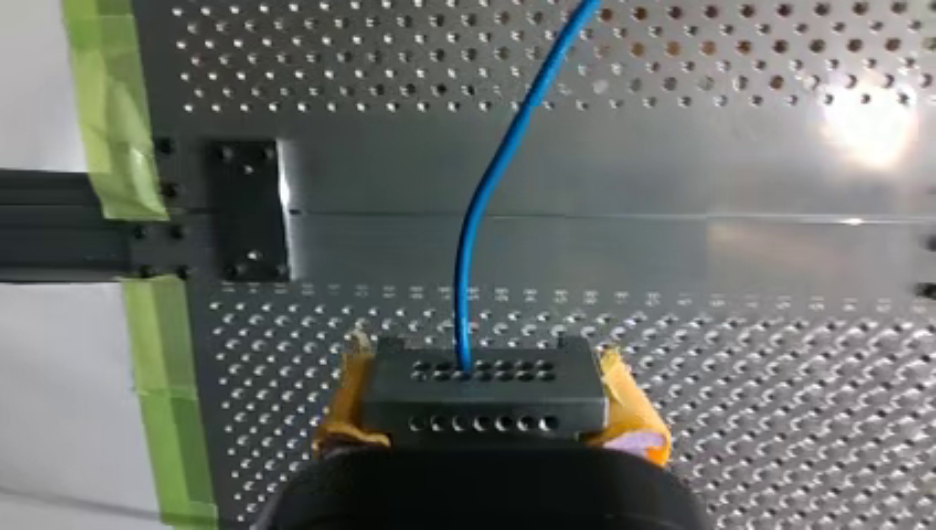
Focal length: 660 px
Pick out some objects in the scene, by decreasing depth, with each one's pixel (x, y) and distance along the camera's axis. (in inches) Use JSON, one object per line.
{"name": "green tape strip", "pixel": [157, 308], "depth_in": 19.5}
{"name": "black metal bracket", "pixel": [182, 248], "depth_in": 18.8}
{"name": "black metal bracket", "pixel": [243, 177], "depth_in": 17.8}
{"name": "green tape strip", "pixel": [104, 49], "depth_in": 17.4}

